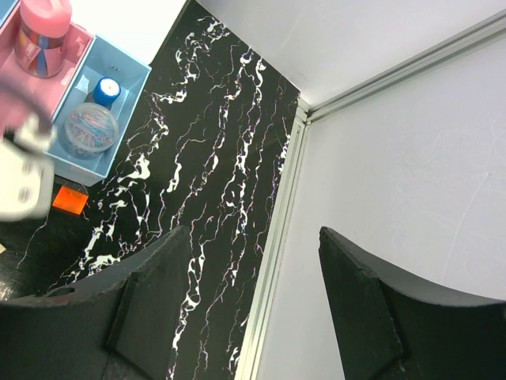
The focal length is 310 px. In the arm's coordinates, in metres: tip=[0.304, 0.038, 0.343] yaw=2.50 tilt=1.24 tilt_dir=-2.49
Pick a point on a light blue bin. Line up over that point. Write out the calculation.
Light blue bin: pixel (104, 59)
Spot straight below the gripper: (100, 263)
Offset right in the image: about -0.037 m
Offset up in the image: about 0.263 m
Image right, in the arm's axes = (cos(yaw), sin(yaw)) = (cos(2.50), sin(2.50)) = (-0.801, 0.598)
Image up, in the arm's axes = (-sin(yaw), cos(yaw)) = (-0.598, -0.801)
Move = offset right * image right + offset up * image up = -0.037 * (-0.801, 0.598) + 0.263 * (-0.598, -0.801) = (-0.128, -0.233) m
New position = tip + move = (0.304, 0.038) + (-0.128, -0.233) = (0.176, -0.195) m
Distance to move = sqrt((-0.128)^2 + (-0.233)^2) = 0.266 m
Lined up before moving (within 0.02 m)? 0.266 >= 0.02, so no
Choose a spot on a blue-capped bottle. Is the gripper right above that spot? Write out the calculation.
Blue-capped bottle: pixel (106, 93)
Spot straight below the gripper: (100, 263)
Offset right in the image: about -0.033 m
Offset up in the image: about 0.203 m
Image right, in the arm's axes = (cos(yaw), sin(yaw)) = (cos(2.50), sin(2.50)) = (-0.801, 0.598)
Image up, in the arm's axes = (-sin(yaw), cos(yaw)) = (-0.598, -0.801)
Move = offset right * image right + offset up * image up = -0.033 * (-0.801, 0.598) + 0.203 * (-0.598, -0.801) = (-0.095, -0.182) m
New position = tip + move = (0.304, 0.038) + (-0.095, -0.182) = (0.209, -0.144) m
Distance to move = sqrt((-0.095)^2 + (-0.182)^2) = 0.205 m
Lined up (within 0.02 m)? 0.205 >= 0.02, so no
